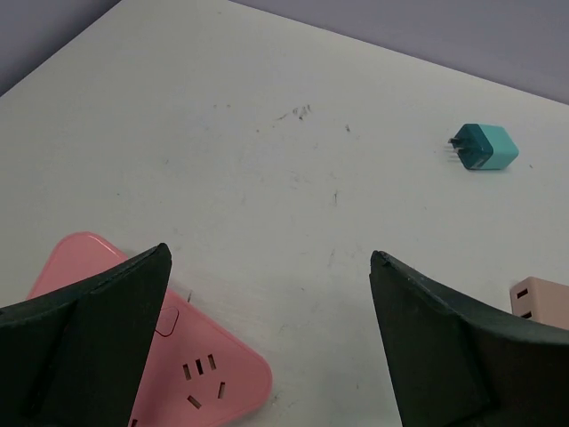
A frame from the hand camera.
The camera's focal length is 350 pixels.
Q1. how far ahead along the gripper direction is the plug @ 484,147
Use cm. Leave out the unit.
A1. 17.8

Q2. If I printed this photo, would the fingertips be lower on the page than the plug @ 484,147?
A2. yes

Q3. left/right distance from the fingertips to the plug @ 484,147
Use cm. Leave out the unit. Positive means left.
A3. -19.4

